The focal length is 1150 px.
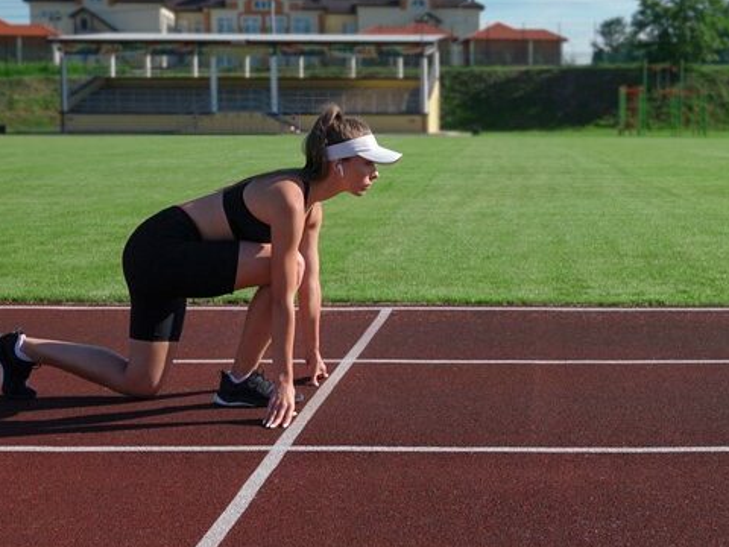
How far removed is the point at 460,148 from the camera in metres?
43.1

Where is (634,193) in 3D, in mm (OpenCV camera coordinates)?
(5133, -1523, 21559)

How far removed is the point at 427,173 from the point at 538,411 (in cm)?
2115

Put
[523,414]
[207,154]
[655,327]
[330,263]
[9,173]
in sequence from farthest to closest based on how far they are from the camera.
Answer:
[207,154]
[9,173]
[330,263]
[655,327]
[523,414]

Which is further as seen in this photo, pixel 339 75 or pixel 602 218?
pixel 339 75

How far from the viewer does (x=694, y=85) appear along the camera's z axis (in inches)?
2795

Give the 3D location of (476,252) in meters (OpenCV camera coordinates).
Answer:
(1.32, -0.24, 13.65)

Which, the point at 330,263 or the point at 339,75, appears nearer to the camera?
the point at 330,263

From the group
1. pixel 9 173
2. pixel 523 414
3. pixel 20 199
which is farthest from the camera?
pixel 9 173

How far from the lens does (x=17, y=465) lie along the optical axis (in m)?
6.30

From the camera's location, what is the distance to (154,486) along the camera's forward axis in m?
5.85

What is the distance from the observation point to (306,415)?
703cm

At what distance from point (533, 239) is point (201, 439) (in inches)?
349

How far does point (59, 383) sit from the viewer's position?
8092 millimetres

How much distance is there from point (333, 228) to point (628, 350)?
8.22m

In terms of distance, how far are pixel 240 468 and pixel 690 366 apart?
136 inches

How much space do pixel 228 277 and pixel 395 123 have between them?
58974 mm

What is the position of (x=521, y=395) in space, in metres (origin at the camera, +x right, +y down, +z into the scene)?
(1.00, 0.78, 7.32)

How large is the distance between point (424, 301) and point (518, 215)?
7.58 metres

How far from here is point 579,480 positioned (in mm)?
5636

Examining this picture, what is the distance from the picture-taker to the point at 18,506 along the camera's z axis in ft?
18.6

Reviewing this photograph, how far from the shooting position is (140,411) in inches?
286

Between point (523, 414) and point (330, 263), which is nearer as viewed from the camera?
point (523, 414)
